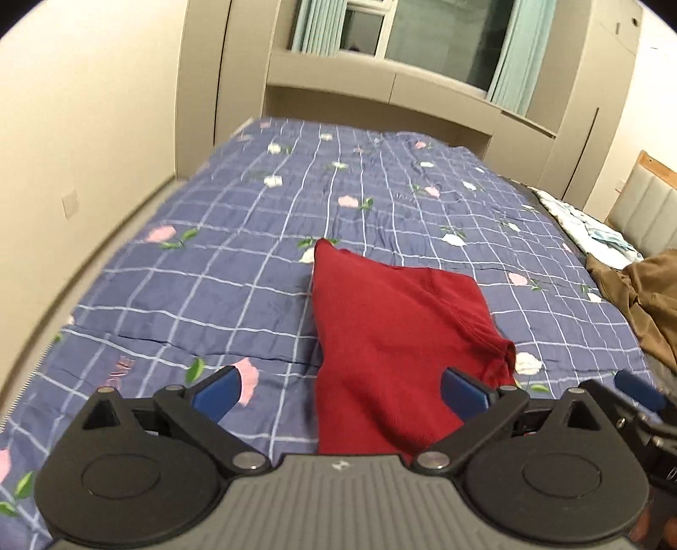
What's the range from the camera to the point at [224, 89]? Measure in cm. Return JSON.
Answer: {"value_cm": 139.8}
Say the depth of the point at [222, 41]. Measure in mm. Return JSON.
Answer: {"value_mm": 1203}
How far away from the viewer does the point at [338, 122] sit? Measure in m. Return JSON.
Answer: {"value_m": 1.686}
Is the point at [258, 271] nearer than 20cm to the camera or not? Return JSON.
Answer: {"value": false}
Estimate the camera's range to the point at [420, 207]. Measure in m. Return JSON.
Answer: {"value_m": 0.676}
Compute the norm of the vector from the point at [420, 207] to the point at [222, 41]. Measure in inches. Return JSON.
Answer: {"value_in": 60.5}
